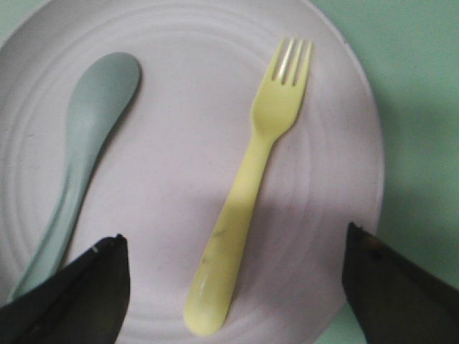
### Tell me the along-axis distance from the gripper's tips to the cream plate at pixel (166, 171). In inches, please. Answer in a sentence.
The axial distance from the jaws to the cream plate at pixel (166, 171) is 3.4in.

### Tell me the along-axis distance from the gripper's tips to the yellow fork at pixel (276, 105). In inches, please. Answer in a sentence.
The axial distance from the jaws to the yellow fork at pixel (276, 105) is 3.7in.

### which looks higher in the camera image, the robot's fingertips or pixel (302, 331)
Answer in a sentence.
The robot's fingertips are higher in the camera image.

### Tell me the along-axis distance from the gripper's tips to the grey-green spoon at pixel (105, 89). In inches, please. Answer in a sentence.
The axial distance from the jaws to the grey-green spoon at pixel (105, 89) is 3.9in.

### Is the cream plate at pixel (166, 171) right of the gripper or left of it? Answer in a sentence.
The side of the gripper that the cream plate at pixel (166, 171) is on is the left.

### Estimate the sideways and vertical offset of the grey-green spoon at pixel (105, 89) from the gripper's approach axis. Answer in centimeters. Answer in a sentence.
Aligning the claw with the grey-green spoon at pixel (105, 89) in the end effector's frame takes 7.1cm to the left and 4.1cm up.

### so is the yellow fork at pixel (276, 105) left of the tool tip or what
No

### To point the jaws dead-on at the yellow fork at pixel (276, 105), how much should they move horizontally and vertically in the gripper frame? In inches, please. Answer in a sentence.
To center the yellow fork at pixel (276, 105) on the tool axis, the gripper moves 0.9in to the right and 1.3in up.

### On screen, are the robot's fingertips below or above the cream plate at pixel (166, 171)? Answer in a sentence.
The robot's fingertips appear below the cream plate at pixel (166, 171) in the picture.

